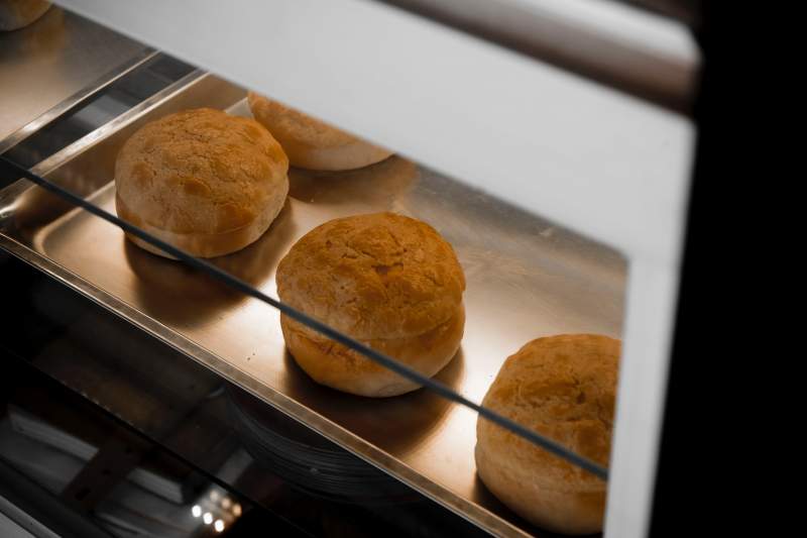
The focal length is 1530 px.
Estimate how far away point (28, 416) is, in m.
0.95
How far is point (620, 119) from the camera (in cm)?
51.0
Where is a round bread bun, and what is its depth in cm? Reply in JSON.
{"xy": [561, 415], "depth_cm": 73.8}
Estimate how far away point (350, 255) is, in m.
0.82
